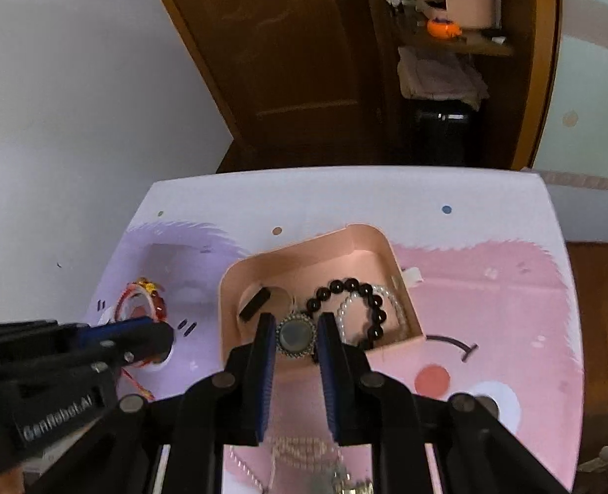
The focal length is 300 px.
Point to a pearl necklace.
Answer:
(289,450)

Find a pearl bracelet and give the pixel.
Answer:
[390,296]

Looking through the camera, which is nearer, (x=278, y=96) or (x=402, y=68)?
(x=402, y=68)

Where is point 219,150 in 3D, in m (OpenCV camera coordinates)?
(-0.444, -0.510, 1.501)

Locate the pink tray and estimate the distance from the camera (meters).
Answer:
(368, 243), 0.315 meters

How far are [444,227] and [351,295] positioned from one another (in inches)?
5.36

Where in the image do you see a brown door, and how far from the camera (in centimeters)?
(285, 26), 102.6 centimeters

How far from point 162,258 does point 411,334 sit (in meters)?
0.347

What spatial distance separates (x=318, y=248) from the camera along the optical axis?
1.035 feet

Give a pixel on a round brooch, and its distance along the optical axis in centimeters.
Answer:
[294, 337], 12.5 centimeters

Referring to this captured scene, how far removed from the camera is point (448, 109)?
82.7 centimetres

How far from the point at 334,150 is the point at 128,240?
3.999 ft

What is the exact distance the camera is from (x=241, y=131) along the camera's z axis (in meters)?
1.586

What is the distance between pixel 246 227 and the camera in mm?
399

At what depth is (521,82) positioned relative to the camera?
19.19 inches

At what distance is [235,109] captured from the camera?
1.462 metres

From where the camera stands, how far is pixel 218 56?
3.893 ft

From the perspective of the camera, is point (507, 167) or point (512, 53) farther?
point (507, 167)

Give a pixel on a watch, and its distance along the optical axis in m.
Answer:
[255, 302], 0.310 m

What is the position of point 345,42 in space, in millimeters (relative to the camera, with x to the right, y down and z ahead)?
(182, -859, 1054)

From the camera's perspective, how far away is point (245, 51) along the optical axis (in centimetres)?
115.2

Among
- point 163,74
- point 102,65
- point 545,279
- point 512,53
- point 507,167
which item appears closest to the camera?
point 545,279

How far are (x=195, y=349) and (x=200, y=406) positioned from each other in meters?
0.277
